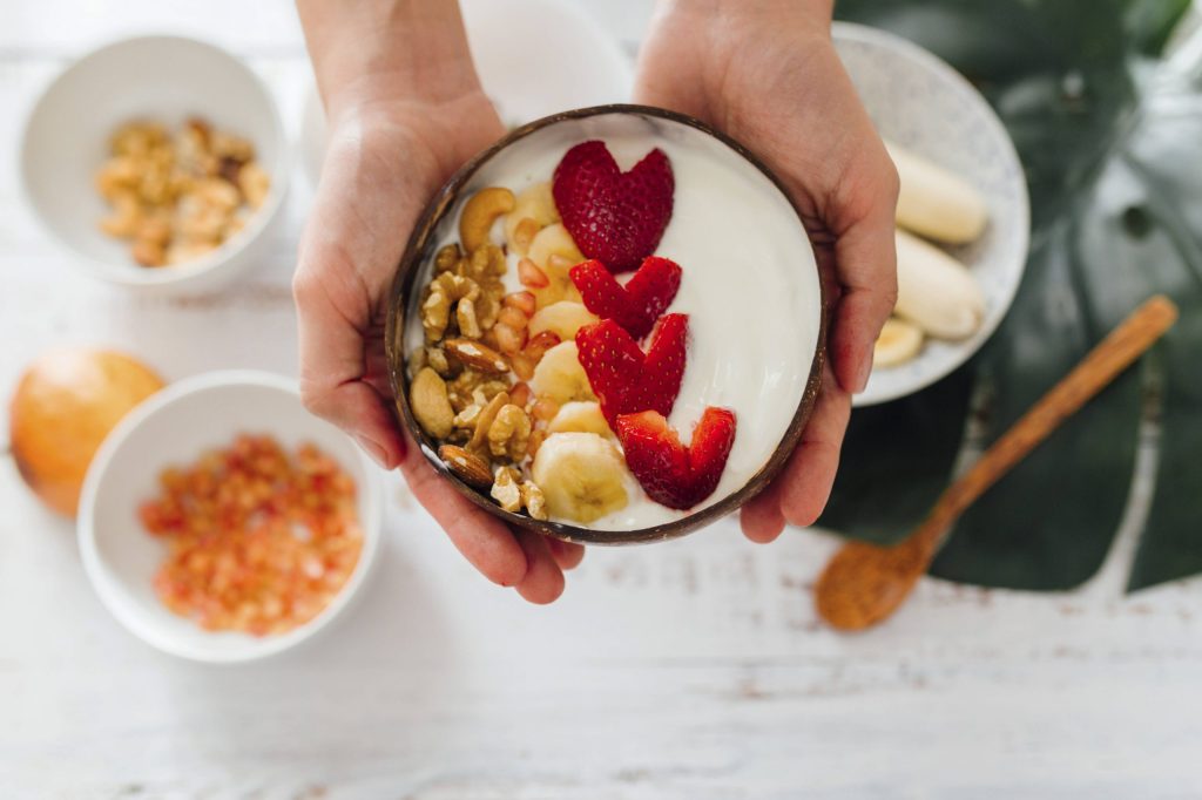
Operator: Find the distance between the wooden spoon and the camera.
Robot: About 667 millimetres
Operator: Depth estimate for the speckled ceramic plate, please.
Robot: About 685 millimetres
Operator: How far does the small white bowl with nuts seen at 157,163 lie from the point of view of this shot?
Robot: About 702 millimetres
